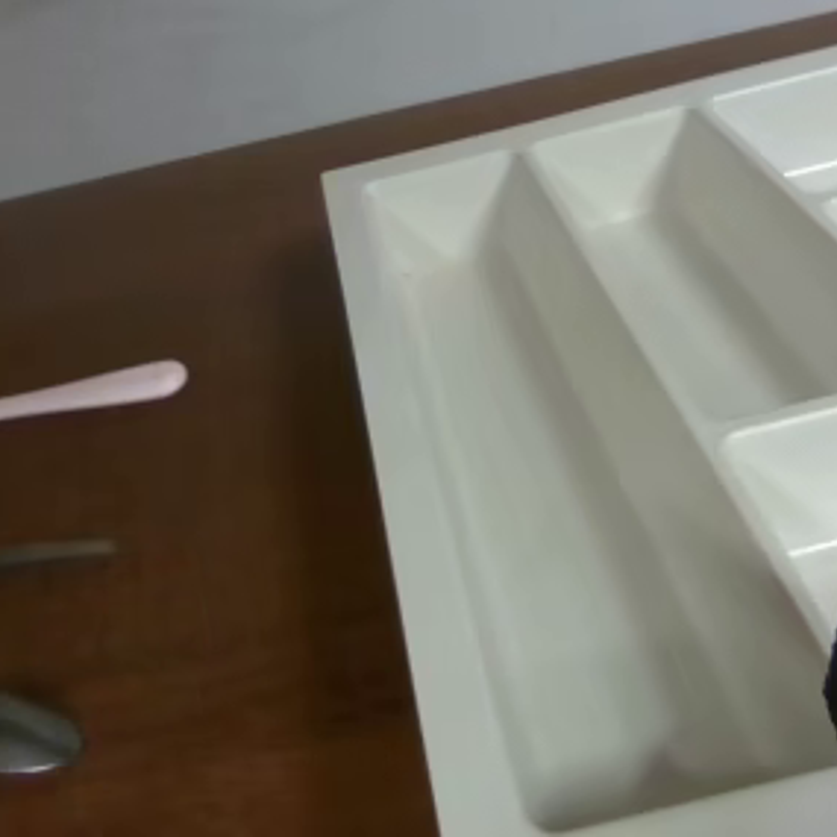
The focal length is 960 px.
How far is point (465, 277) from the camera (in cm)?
44.1
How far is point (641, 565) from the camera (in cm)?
29.5
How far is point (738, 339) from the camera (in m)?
0.368
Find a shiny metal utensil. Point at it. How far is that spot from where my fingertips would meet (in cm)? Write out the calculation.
Where the fingertips would meet: pixel (378, 647), depth ~ 9.5 cm
Shiny metal utensil: pixel (4, 735), depth ~ 28.1 cm
Ahead = object depth - fingertip depth = 28.1 - 9.5 = 18.6 cm
Right of the fingertips ~ -11.3 cm
Down from the fingertips ~ 9.3 cm
Distance = sqrt(ahead**2 + right**2 + down**2) = sqrt(18.6**2 + (-11.3)**2 + 9.3**2) = 23.7 cm
